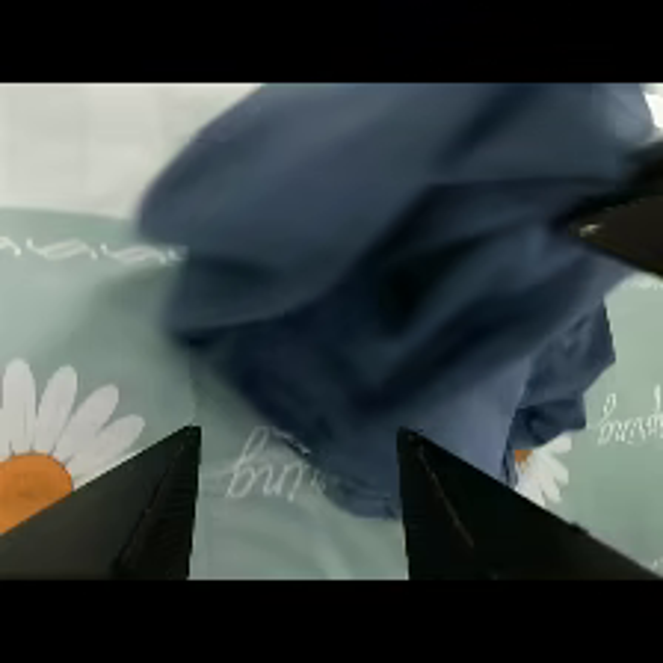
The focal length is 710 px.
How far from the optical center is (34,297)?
0.318 metres

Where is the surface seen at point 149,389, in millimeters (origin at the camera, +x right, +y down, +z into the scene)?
(-76, 22, 340)

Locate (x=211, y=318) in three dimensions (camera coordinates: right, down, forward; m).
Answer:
(-0.050, -0.013, 0.363)

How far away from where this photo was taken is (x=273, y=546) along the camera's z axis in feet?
1.185

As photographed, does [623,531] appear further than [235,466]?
Yes

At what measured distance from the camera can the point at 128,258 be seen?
0.346 meters

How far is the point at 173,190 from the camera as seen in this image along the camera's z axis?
36.5 cm

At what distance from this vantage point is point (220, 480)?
35.1cm

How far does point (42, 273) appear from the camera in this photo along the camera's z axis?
322 mm

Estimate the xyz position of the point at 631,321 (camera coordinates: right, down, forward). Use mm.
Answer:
(262, -18, 577)

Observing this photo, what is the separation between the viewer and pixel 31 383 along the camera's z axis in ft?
1.020

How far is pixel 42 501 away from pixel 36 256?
0.109m

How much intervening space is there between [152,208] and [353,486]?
178 millimetres

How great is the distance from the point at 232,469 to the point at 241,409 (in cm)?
3.0

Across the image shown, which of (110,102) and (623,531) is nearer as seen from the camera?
(110,102)

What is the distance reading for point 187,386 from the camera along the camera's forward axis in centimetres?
35.1

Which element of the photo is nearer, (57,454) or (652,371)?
(57,454)

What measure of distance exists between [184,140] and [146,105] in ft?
0.085

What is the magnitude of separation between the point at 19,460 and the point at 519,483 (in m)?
0.316

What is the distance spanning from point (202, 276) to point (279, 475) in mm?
110

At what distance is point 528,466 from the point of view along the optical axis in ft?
1.574
